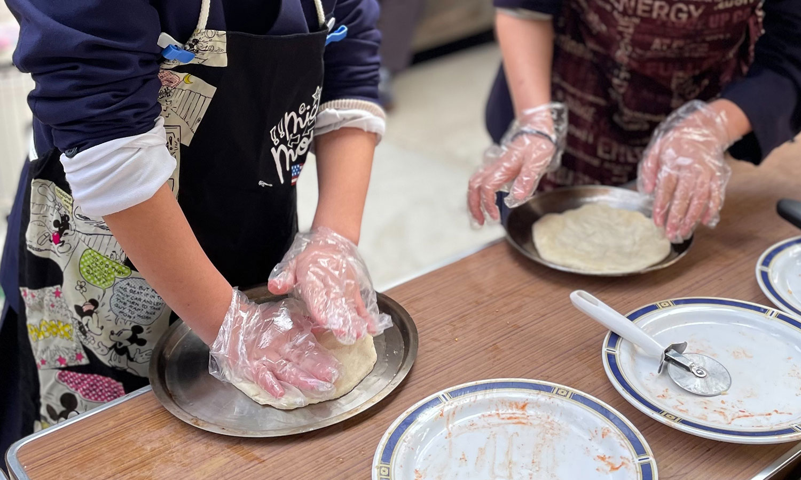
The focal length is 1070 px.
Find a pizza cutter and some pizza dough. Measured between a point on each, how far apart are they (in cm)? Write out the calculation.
Pizza cutter: pixel (673, 354), depth: about 113.5 cm
Pizza dough: pixel (344, 384), depth: about 112.4 cm
Gap in the image plane: about 35.0 cm
Depth gap = 113.5 - 112.4 = 1.1 cm
Distance = sqrt(gap in the image plane^2 + depth gap^2) = sqrt(35.0^2 + 1.1^2) = 35.0 cm
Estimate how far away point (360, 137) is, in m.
1.334
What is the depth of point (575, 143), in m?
1.719
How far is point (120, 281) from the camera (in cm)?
124.3
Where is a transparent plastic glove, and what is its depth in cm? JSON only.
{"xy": [686, 169], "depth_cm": 139.5}
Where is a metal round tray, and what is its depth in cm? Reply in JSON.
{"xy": [252, 417], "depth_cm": 109.5}
